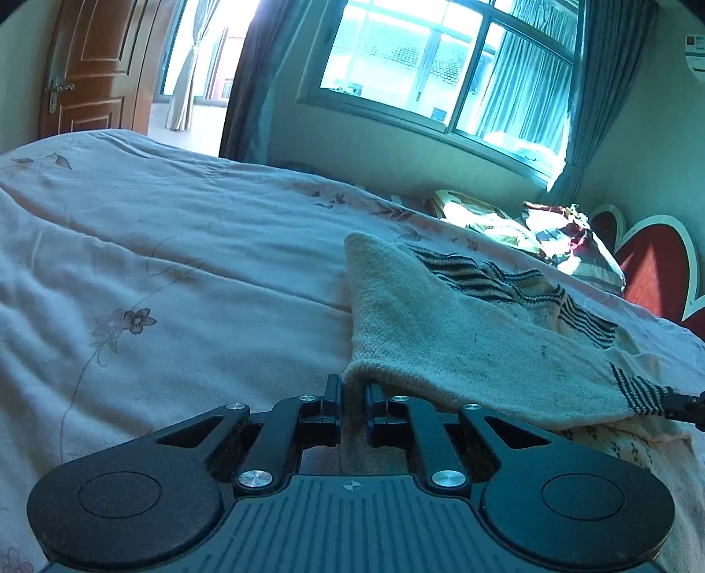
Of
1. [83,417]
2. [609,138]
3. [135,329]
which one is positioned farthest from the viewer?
[609,138]

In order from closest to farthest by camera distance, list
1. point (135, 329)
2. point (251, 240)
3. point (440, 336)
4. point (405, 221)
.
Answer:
point (135, 329), point (440, 336), point (251, 240), point (405, 221)

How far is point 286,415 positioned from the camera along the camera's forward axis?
0.09m

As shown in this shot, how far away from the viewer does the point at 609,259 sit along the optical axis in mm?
1239

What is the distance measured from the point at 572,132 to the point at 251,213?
81.90 inches

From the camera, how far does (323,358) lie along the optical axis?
18.7cm

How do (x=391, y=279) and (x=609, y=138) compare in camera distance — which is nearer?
(x=391, y=279)

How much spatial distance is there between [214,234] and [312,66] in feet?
5.80

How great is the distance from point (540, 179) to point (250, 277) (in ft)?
7.08

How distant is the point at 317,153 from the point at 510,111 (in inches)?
49.95

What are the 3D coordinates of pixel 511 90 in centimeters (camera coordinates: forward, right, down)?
(156.5, 98.9, -135.3)

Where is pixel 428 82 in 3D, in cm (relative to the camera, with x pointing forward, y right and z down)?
(160.9, 44.7, -134.4)

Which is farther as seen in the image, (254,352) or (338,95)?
(338,95)

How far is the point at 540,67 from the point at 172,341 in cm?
236.9

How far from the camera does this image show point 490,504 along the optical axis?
50mm

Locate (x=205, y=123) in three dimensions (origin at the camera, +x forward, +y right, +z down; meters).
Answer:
(2.812, -1.556, -1.916)

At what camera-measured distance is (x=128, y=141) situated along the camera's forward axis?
1.293ft

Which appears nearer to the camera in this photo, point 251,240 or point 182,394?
point 182,394

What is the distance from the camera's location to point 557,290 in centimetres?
35.6

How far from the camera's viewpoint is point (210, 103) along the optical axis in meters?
2.80

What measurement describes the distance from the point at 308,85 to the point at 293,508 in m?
1.99

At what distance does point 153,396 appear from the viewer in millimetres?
130

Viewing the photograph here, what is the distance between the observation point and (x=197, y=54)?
7.920 ft
